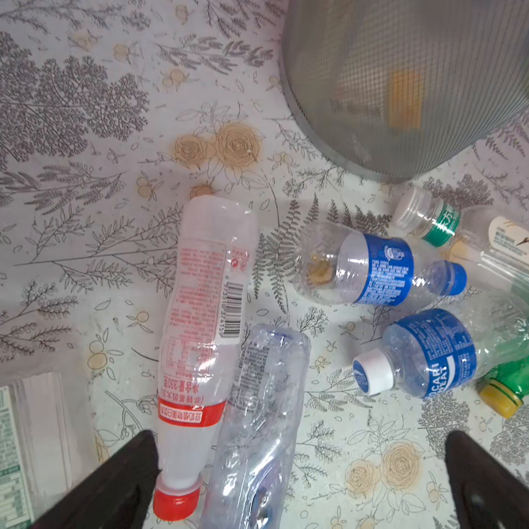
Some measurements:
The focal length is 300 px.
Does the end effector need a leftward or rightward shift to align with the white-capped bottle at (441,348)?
right
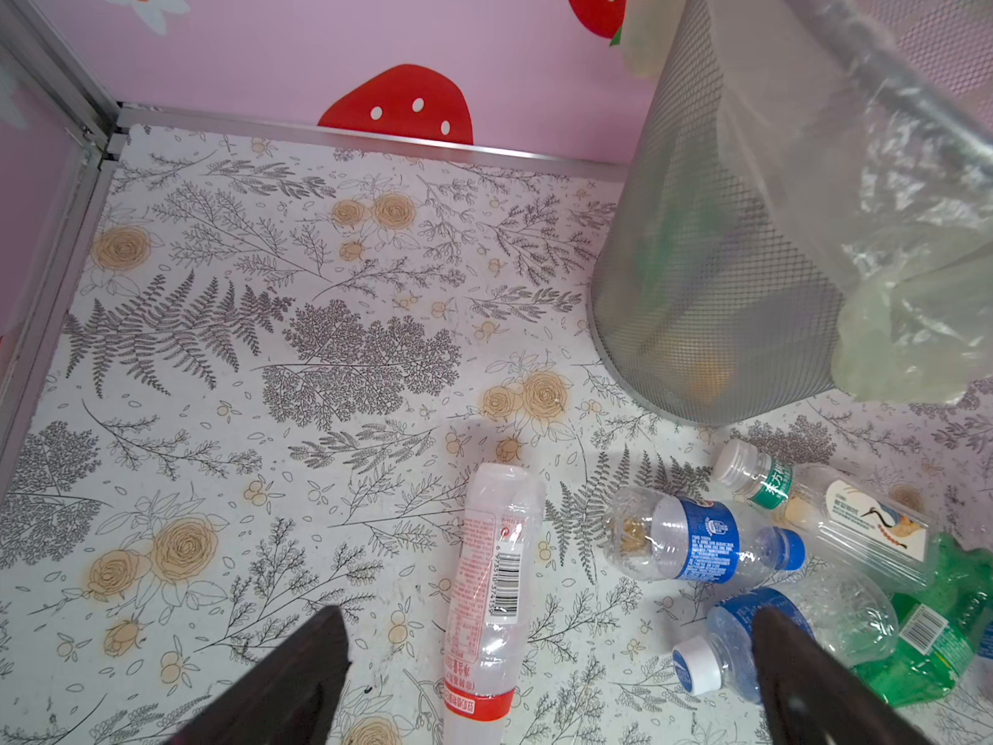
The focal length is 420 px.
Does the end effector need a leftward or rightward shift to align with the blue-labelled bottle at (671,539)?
right
